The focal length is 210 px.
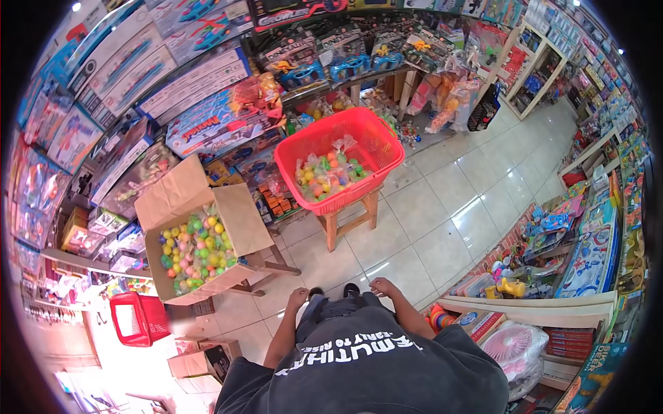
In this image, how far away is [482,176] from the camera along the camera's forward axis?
1.628m

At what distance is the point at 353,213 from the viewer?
59.85 inches

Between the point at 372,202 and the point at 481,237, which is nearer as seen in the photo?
the point at 372,202

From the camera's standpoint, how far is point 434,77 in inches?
42.54

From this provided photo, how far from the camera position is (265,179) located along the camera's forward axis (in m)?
1.331

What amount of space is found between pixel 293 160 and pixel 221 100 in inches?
14.01

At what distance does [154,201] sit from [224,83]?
20.40 inches

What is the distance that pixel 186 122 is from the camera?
1.742 feet

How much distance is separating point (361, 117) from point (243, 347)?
166.3 centimetres

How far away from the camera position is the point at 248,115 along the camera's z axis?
0.609 m

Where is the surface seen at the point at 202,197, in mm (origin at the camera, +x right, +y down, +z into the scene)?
(-469, -39, 668)

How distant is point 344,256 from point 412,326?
1.036 m

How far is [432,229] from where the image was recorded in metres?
1.469

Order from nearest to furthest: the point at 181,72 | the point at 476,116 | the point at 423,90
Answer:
the point at 181,72 → the point at 423,90 → the point at 476,116

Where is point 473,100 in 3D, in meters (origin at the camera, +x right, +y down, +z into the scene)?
(0.989, -0.758, 1.110)

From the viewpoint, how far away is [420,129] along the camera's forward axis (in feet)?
5.371

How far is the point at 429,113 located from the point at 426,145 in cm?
43.0

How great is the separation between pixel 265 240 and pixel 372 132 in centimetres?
56.3

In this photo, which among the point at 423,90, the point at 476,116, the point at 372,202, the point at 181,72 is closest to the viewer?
the point at 181,72

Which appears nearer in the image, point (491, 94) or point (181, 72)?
point (181, 72)

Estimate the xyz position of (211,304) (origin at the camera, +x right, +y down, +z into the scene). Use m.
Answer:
(-0.921, 0.734, 1.300)

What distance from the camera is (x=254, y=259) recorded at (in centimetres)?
71.2

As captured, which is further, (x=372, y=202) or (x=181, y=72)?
(x=372, y=202)
